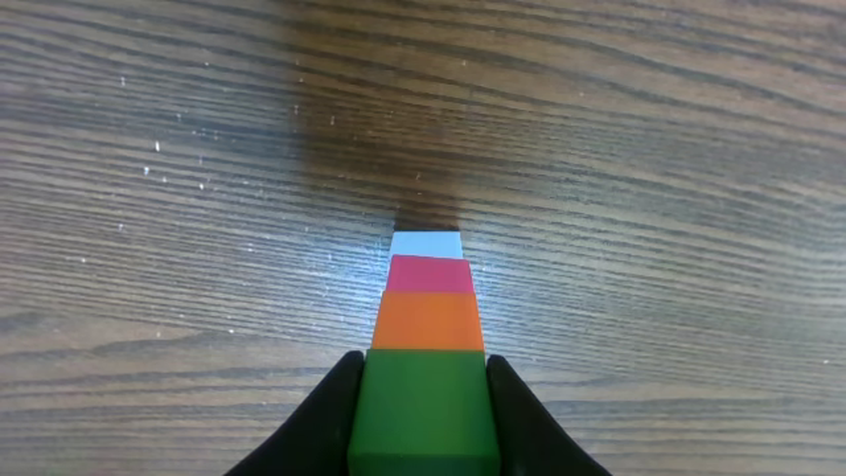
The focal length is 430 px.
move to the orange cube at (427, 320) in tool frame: 0.001 m right, then 0.008 m up, then 0.010 m forward
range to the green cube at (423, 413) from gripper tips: 0.021 m
